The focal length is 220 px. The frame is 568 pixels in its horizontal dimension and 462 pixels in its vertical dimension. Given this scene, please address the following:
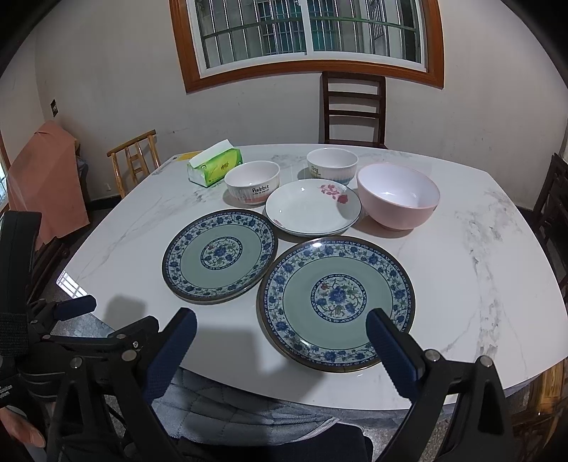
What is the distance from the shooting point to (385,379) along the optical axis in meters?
0.192

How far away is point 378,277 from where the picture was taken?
27.9 centimetres

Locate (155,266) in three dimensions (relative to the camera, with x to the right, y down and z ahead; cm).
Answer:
(-23.2, 3.7, 35.9)

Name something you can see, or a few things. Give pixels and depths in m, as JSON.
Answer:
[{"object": "white plate", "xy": [312, 208], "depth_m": 0.418}]

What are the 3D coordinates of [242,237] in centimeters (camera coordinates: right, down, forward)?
(-6.5, -1.5, 37.1)

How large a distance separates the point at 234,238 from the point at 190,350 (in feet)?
0.659

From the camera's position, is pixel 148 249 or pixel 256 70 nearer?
pixel 148 249

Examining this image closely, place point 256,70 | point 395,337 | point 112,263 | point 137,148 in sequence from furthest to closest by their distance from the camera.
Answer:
point 137,148 > point 256,70 > point 112,263 > point 395,337

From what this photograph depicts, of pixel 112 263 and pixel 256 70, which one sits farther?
pixel 256 70

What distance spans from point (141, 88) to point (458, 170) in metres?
1.863

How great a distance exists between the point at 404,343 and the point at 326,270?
0.228 m

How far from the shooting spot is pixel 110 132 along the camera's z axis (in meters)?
1.252

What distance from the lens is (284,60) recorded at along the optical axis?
2.856 feet

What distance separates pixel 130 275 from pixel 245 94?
45.88 inches

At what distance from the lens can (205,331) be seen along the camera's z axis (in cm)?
26.2

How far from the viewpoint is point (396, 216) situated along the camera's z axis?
0.945 ft

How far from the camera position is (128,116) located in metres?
1.162

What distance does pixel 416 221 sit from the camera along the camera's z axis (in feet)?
0.944
